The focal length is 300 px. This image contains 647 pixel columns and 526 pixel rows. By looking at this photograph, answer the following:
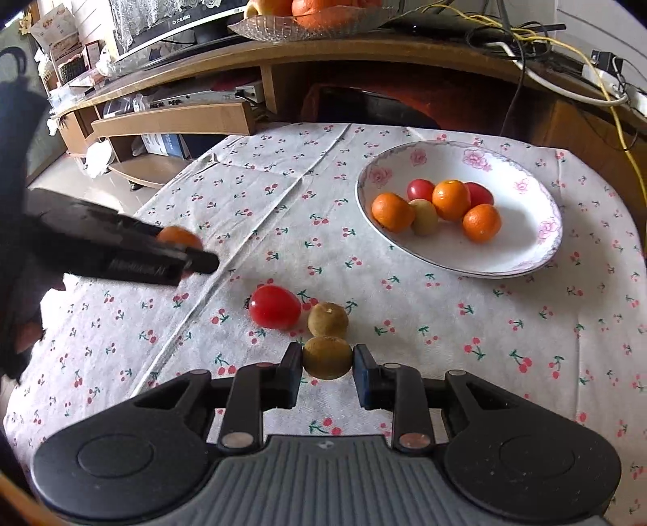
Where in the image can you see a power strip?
(607, 87)

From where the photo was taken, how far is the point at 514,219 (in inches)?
9.31

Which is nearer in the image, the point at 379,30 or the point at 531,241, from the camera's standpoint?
the point at 531,241

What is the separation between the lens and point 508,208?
24.5cm

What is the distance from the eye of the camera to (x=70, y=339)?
220 millimetres

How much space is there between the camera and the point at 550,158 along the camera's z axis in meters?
0.269

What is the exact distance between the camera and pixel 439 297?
21.1 cm

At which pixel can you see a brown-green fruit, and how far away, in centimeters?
[327, 362], 13.6 centimeters

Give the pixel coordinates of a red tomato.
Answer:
(275, 306)

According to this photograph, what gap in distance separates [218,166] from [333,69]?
28.2 cm

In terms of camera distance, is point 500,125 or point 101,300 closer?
point 101,300

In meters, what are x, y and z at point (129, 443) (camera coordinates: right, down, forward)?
(-0.041, 0.034, 0.047)

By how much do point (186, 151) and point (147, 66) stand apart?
0.306 meters

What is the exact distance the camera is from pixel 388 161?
27.7 cm

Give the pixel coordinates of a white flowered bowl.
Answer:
[464, 268]

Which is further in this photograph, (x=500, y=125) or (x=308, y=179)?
(x=500, y=125)

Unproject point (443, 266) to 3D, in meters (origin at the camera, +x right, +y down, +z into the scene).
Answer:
(0.076, -0.009, 0.183)

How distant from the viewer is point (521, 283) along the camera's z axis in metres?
0.205

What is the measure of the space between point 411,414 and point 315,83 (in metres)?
0.502

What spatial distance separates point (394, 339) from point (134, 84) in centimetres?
63.9

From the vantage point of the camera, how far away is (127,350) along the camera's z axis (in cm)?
21.0
